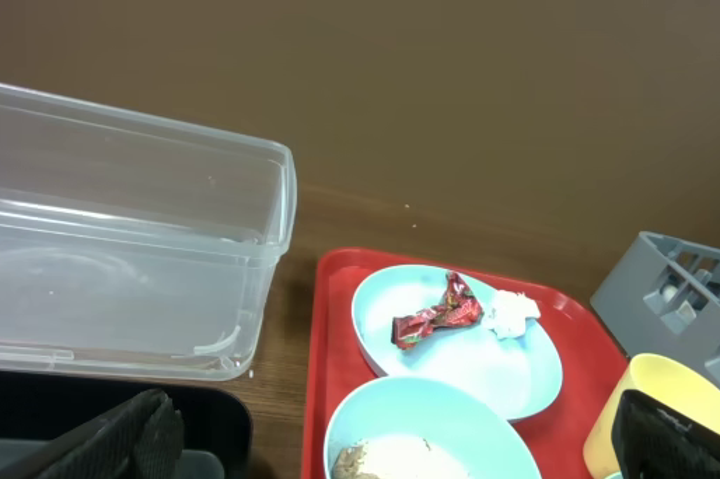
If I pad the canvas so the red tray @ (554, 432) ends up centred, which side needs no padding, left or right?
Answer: left
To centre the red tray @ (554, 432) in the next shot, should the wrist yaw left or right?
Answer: right
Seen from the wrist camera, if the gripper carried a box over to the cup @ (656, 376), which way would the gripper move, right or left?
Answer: right
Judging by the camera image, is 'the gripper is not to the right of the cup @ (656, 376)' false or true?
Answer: true
